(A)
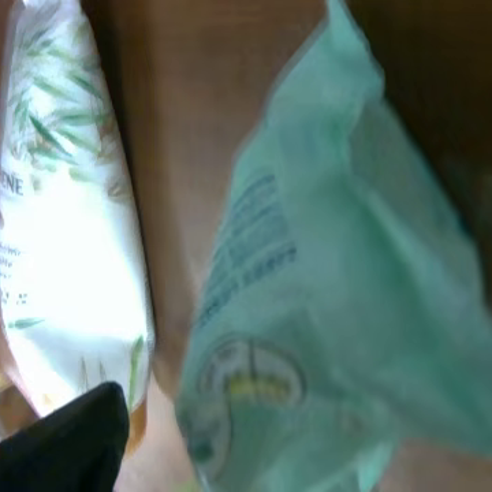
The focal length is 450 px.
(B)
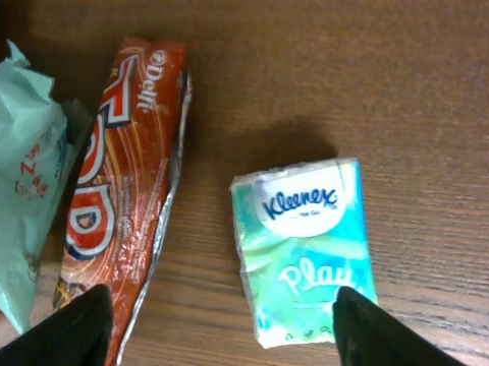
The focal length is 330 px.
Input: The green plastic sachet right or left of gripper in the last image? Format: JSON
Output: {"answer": "left"}
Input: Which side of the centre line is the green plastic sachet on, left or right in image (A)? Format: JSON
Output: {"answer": "right"}
